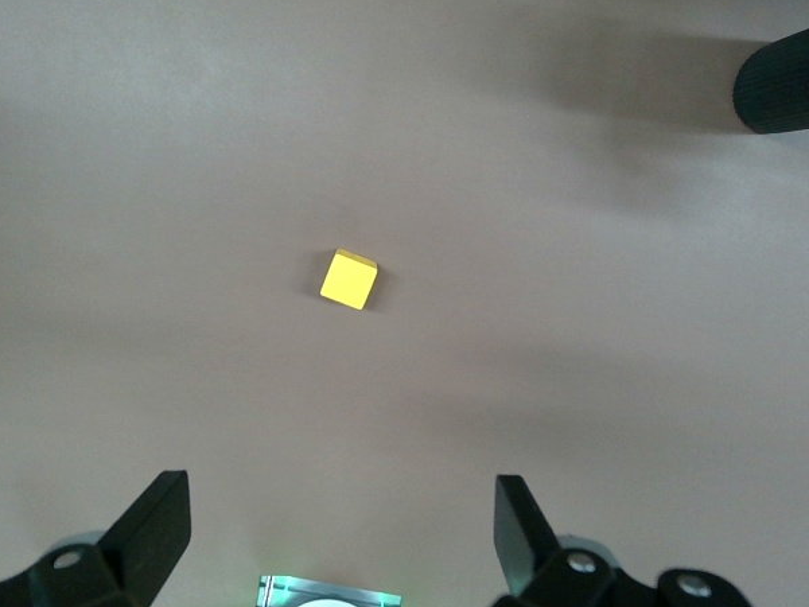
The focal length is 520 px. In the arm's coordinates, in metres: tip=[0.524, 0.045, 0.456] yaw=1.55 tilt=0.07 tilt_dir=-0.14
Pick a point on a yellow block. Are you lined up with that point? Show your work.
Yellow block: pixel (349, 279)
Spot straight below the gripper: (371, 283)
Error right in the image ≈ -0.024 m
Error up in the image ≈ 0.005 m
Image right, in the arm's axes = (cos(yaw), sin(yaw)) = (cos(1.55), sin(1.55)) = (0.021, 1.000)
Image up, in the arm's axes = (-sin(yaw), cos(yaw)) = (-1.000, 0.021)
Move = error right * image right + error up * image up = -0.024 * (0.021, 1.000) + 0.005 * (-1.000, 0.021) = (-0.006, -0.024) m
Goal = tip + move = (0.524, 0.045) + (-0.006, -0.024) = (0.518, 0.021) m
Distance to move = sqrt((-0.006)^2 + (-0.024)^2) = 0.025 m
Lined up (within 0.02 m)? 0.025 >= 0.02, so no
